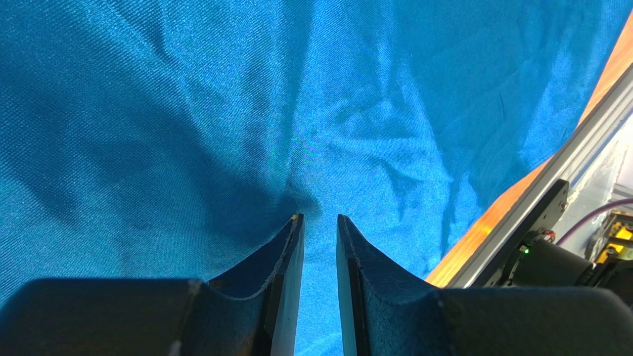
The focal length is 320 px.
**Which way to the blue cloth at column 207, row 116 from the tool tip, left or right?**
left

